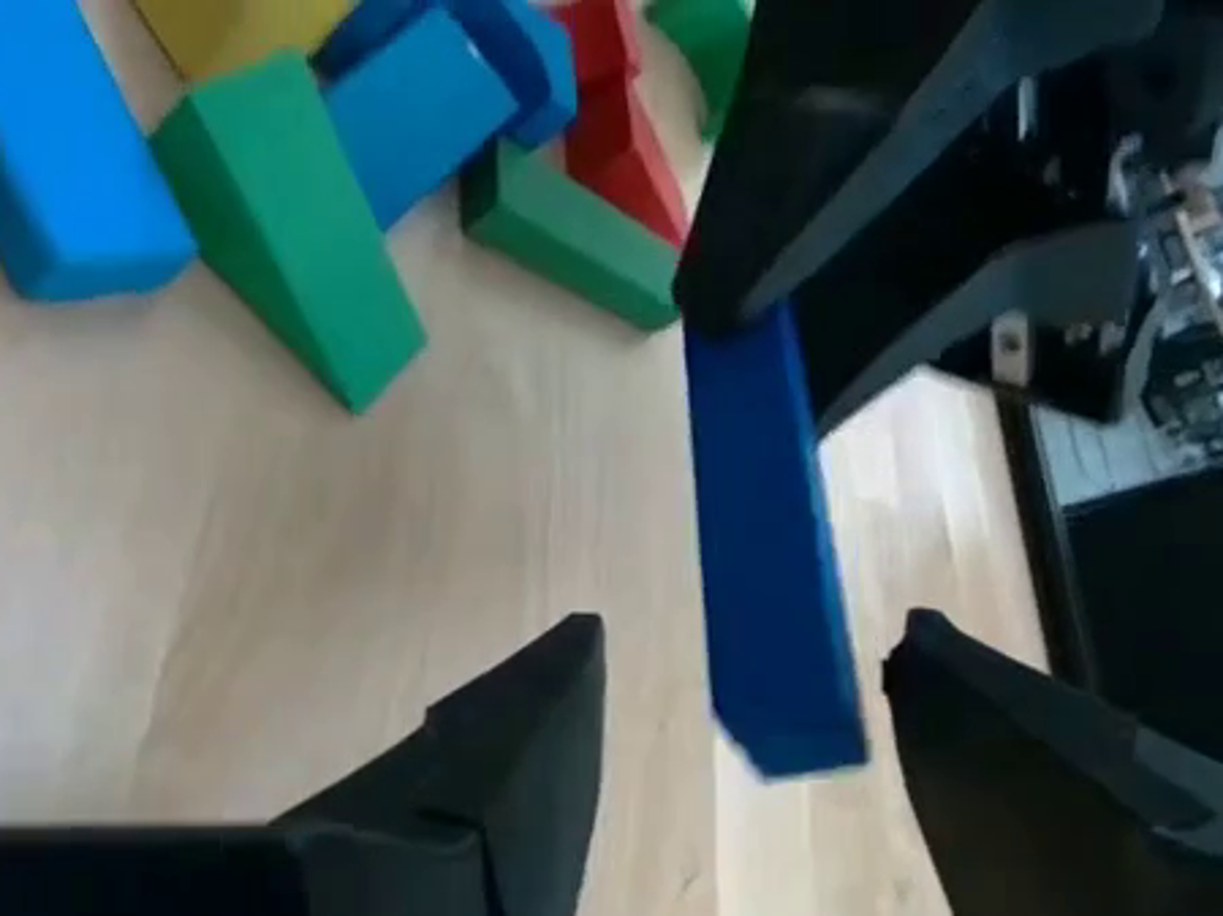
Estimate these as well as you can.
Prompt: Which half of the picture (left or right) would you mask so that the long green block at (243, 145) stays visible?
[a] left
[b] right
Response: [b]

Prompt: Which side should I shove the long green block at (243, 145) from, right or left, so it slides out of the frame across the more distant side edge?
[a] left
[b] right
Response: [a]

